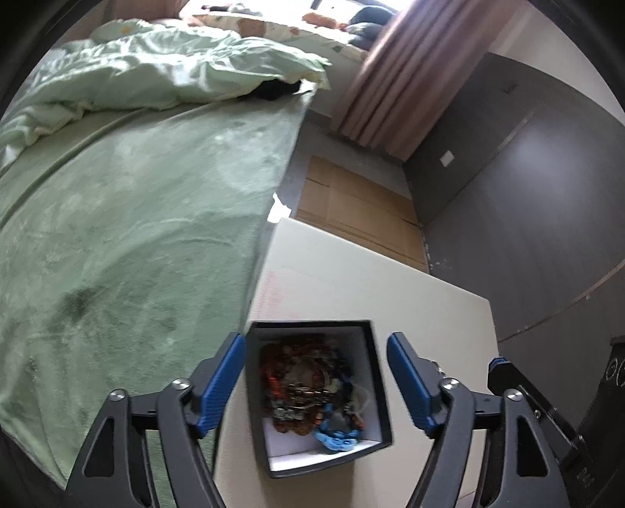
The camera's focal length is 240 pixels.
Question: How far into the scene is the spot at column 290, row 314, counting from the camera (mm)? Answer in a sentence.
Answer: In camera coordinates, the spot at column 290, row 314 has a depth of 240 mm.

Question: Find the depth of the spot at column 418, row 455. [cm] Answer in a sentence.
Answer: In camera coordinates, the spot at column 418, row 455 has a depth of 20 cm.

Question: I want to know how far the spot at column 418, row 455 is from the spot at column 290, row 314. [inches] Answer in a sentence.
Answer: distance from the spot at column 418, row 455 to the spot at column 290, row 314 is roughly 9 in

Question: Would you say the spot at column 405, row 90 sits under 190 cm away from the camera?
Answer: Yes.

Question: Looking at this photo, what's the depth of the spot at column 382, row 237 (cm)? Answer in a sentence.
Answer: The distance from the camera to the spot at column 382, row 237 is 107 cm.

